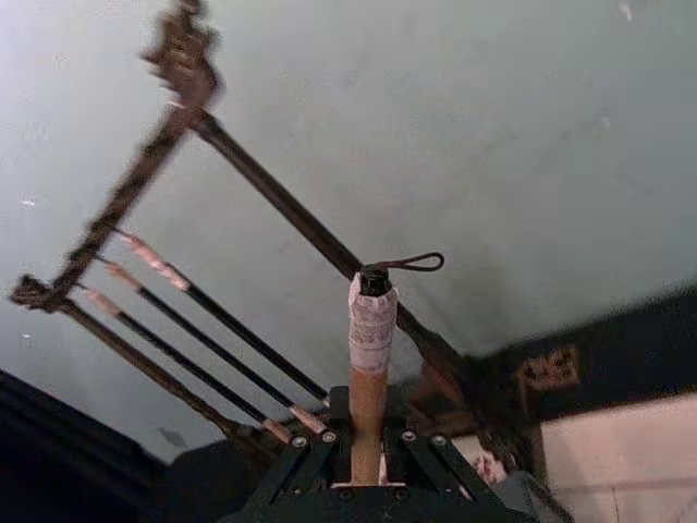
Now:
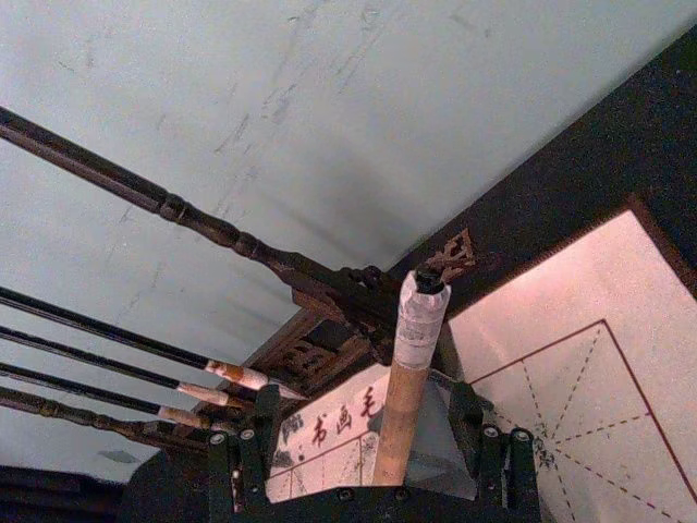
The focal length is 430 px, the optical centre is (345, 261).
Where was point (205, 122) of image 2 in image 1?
[378, 198]
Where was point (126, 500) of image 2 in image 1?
[166, 479]
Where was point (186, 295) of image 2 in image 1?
[298, 323]
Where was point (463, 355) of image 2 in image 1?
[550, 462]
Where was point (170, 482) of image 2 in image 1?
[215, 478]
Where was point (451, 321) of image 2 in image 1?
[543, 428]
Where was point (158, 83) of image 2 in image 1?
[354, 161]
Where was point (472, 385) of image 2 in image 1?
[555, 492]
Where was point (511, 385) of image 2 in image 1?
[597, 509]
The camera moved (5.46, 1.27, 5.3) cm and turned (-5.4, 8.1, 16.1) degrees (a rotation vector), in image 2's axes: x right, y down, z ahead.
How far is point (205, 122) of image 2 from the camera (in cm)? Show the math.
Match in image 1: (378, 198)
Lens distortion: small
Corrected for the turn = (378, 198) rotated by (5.4, -8.1, -16.1) degrees = (293, 158)
Parallax in x = 293 - 205 = 88 px
Pixels from centre = 293 - 345 = -52 px
Depth = (focal length · move right - pixels from centre · move ahead) / parallax = (430 · 5.46 - (-52) · 5.3) / 88 = (2347.8 - (-275.6)) / 88 = 2623.4 / 88 = 29.8 cm
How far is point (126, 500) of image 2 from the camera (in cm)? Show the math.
Match in image 1: (166, 479)
Lens distortion: small
Corrected for the turn = (166, 479) rotated by (5.4, -8.1, -16.1) degrees = (166, 491)
Parallax in x = 166 - 126 = 40 px
Pixels from centre = 166 - 345 = -179 px
Depth = (focal length · move right - pixels from centre · move ahead) / parallax = (430 · 5.46 - (-179) · 5.3) / 40 = (2347.8 - (-948.7)) / 40 = 3296.5 / 40 = 82.4 cm
